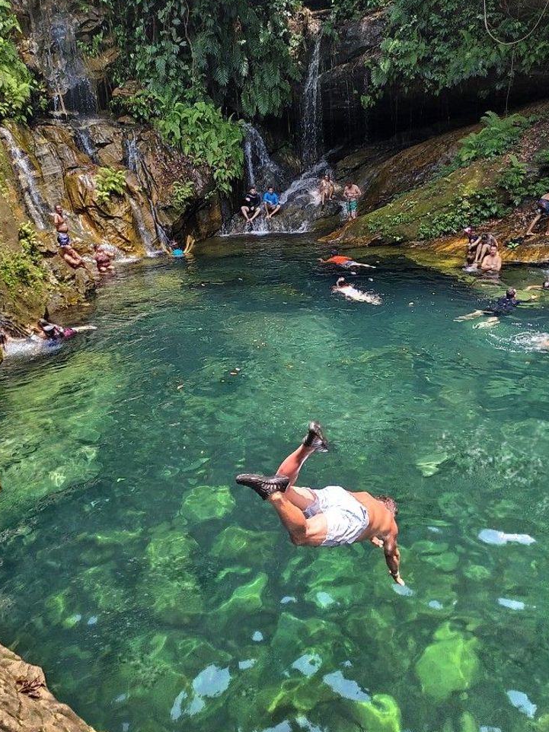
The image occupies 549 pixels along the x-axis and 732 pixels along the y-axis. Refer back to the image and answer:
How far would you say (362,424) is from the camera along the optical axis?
6.32 metres

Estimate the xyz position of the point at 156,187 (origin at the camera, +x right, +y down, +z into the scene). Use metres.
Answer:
(-3.92, -5.95, 17.40)

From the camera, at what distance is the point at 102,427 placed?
664 centimetres

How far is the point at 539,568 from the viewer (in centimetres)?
408

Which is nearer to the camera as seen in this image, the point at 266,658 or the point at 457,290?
the point at 266,658

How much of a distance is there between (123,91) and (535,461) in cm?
1893

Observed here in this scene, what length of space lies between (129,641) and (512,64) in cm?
1880

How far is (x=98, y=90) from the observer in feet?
62.0

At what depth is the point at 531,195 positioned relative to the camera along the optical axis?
46.4 ft

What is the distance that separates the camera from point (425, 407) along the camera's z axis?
21.6ft

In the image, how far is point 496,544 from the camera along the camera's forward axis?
435cm

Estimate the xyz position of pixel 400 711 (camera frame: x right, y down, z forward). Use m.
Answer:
(0.76, 2.10, 3.20)

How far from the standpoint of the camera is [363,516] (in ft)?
13.2

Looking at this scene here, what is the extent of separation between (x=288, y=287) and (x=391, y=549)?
28.4ft

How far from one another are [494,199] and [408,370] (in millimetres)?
9214

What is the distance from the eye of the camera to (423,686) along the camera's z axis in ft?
10.9

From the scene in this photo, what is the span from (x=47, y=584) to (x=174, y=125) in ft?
56.5

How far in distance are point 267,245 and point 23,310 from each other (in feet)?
27.7

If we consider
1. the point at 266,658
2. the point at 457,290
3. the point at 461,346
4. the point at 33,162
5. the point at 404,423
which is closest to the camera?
the point at 266,658

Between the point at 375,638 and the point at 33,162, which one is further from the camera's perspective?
the point at 33,162

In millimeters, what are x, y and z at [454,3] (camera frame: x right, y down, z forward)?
(5794, -11701, 16452)

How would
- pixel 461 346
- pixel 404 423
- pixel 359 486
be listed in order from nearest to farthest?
pixel 359 486 → pixel 404 423 → pixel 461 346

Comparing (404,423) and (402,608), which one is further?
(404,423)
